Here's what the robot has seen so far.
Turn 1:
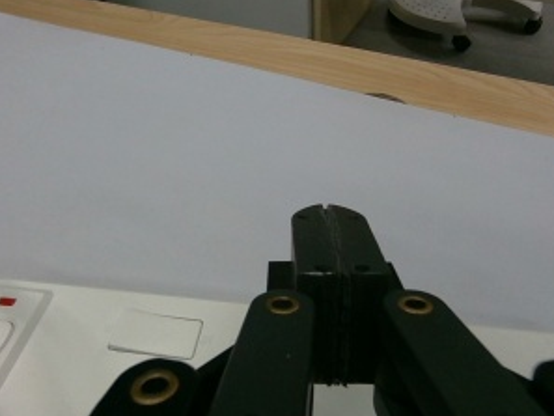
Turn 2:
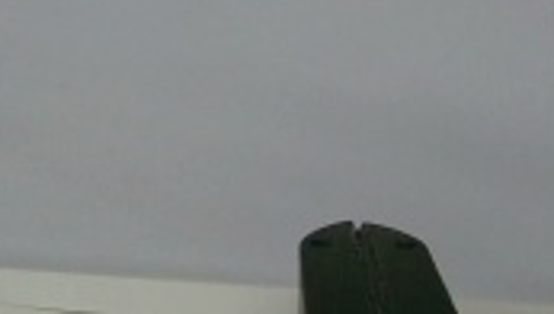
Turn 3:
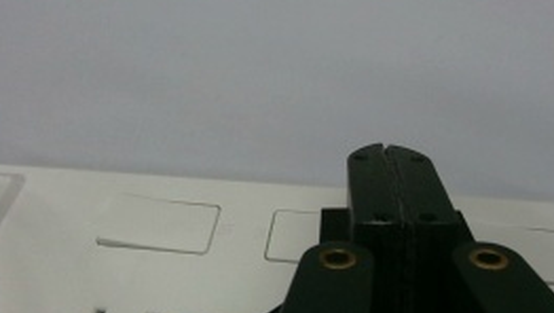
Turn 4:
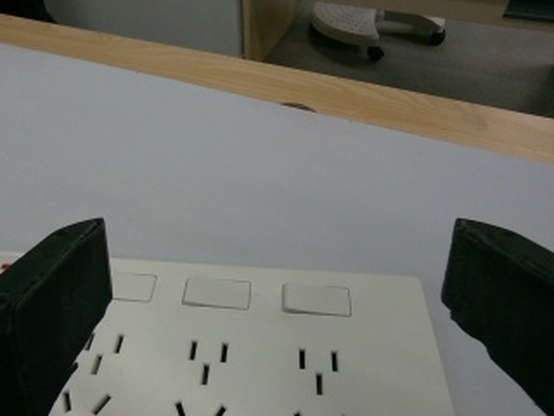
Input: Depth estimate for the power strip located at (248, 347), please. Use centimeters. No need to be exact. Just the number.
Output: 15
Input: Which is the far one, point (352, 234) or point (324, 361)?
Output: point (352, 234)
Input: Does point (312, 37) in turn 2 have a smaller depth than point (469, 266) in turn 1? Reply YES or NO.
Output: NO
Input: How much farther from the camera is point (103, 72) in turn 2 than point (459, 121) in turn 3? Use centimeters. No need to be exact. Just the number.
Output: 5
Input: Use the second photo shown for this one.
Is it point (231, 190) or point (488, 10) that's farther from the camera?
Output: point (488, 10)
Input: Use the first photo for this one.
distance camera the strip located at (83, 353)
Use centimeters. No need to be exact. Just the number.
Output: 13
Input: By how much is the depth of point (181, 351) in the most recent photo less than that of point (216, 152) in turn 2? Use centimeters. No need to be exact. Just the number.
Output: 3
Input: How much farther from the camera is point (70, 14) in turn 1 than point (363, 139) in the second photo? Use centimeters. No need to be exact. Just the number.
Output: 26
